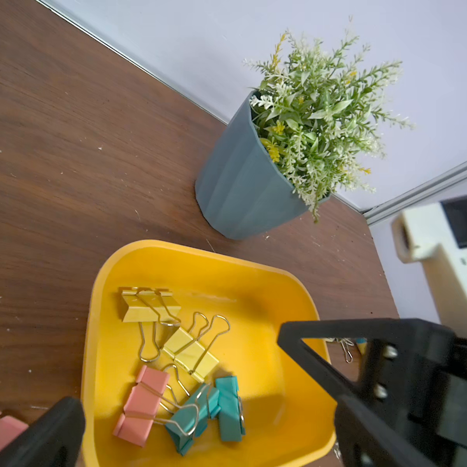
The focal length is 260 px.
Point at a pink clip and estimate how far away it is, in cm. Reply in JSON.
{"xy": [141, 407], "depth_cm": 20.3}
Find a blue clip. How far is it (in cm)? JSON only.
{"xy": [229, 401], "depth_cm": 24.7}
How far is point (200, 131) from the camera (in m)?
0.406
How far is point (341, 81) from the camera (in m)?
0.230
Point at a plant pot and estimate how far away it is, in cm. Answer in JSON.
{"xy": [248, 200], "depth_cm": 28.1}
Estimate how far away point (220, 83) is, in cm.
43.1
